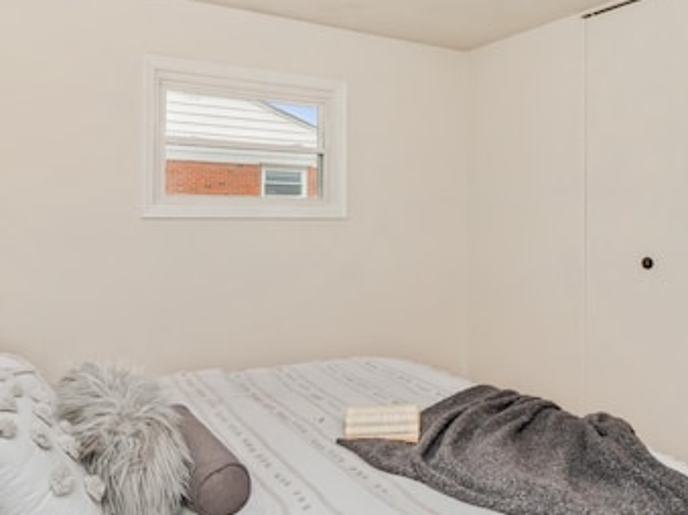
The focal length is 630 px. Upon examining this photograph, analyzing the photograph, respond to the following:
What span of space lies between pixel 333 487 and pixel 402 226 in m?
2.59

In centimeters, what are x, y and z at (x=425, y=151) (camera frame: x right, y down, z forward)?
(54, -71, 405)

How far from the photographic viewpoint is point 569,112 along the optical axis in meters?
3.48

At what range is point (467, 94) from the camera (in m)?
4.18

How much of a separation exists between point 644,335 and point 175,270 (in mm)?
2410

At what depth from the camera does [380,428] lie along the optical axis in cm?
188

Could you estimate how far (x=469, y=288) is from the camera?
14.0 ft

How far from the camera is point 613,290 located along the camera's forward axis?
328 centimetres

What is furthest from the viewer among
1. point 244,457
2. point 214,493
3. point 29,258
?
point 29,258

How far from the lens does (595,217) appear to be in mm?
3359

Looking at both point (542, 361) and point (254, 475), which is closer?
point (254, 475)

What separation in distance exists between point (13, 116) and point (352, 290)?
6.65 feet

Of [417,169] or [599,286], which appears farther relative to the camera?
[417,169]

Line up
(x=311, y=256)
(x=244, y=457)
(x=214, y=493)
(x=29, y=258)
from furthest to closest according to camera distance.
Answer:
(x=311, y=256) → (x=29, y=258) → (x=244, y=457) → (x=214, y=493)

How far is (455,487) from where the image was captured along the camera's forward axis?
4.94ft

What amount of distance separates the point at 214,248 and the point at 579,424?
219 centimetres

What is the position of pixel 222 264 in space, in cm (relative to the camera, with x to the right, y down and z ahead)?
(-66, 3, 343)

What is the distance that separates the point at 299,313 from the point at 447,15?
1898 mm

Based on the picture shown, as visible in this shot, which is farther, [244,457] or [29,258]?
[29,258]

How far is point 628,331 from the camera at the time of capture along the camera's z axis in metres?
3.22

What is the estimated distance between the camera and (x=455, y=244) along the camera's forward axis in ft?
13.8

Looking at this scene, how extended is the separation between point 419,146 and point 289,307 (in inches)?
53.1

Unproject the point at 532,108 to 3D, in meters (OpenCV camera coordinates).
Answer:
(1.15, -0.91, 3.72)
